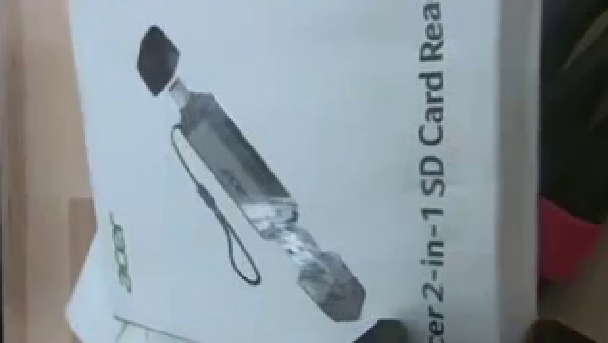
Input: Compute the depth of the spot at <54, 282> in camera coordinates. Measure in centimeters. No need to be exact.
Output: 26 cm
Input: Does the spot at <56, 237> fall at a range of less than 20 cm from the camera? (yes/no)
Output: No
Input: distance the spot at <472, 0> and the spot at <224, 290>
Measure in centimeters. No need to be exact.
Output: 8 cm
